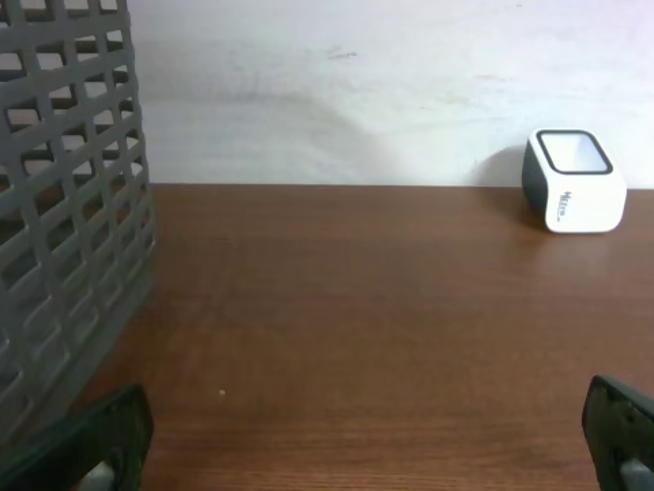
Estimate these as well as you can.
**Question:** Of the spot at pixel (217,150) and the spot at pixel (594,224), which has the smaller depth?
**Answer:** the spot at pixel (594,224)

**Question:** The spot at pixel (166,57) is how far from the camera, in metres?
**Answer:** 0.574 metres

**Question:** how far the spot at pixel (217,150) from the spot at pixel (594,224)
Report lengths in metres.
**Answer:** 0.492 metres

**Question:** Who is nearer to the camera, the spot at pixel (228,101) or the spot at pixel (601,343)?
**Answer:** the spot at pixel (601,343)

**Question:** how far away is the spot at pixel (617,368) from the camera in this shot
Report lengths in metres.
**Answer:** 0.312 metres

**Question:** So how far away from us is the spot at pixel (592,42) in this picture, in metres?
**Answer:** 0.508 metres

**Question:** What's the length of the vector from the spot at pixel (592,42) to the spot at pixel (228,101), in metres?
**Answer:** 0.463 metres

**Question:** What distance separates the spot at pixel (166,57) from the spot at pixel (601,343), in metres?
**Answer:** 0.577 metres

